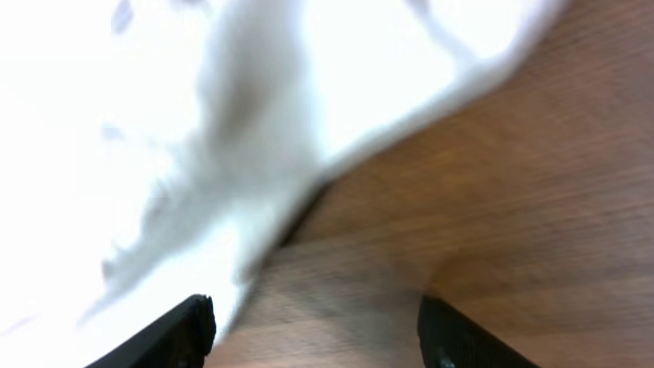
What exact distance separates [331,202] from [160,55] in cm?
7.2

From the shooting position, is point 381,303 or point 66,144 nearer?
point 381,303

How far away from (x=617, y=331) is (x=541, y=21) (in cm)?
7.9

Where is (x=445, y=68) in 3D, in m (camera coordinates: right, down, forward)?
(0.030, -0.029, 0.089)

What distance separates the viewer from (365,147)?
0.10m

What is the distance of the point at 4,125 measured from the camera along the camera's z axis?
13.6cm

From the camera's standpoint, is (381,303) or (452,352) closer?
(452,352)

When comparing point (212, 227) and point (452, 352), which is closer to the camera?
point (452, 352)

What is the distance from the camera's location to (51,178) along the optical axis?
0.13 meters

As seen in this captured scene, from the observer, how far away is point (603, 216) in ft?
0.28

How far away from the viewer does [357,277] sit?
0.11m

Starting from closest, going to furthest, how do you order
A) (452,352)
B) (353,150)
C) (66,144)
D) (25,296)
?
1. (452,352)
2. (353,150)
3. (66,144)
4. (25,296)

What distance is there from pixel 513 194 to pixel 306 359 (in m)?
0.08

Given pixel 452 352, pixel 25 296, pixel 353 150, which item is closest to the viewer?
pixel 452 352

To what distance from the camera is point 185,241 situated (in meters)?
0.12

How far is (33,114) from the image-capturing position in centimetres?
13.0

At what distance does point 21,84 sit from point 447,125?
0.15 m

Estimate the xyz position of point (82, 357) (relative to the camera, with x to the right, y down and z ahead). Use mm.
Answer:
(-107, 76, 149)

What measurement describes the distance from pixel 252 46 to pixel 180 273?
82mm

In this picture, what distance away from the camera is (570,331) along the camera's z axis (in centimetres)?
9.3

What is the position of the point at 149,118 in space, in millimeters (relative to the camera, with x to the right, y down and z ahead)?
(-60, -22, 116)

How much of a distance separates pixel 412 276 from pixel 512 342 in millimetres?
32

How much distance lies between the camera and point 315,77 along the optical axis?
0.10 m
